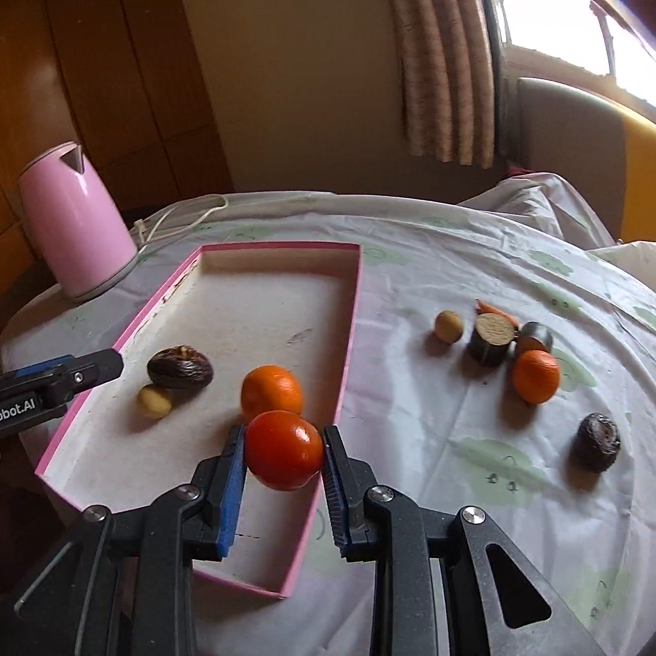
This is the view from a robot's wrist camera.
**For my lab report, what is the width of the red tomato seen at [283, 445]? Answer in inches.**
1.2 inches

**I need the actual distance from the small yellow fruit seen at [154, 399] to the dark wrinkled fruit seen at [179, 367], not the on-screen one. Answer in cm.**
3.0 centimeters

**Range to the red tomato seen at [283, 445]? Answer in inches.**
4.1 inches

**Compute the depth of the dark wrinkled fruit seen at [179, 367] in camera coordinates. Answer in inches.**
8.1 inches

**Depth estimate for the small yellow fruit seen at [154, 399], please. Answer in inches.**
8.0 inches

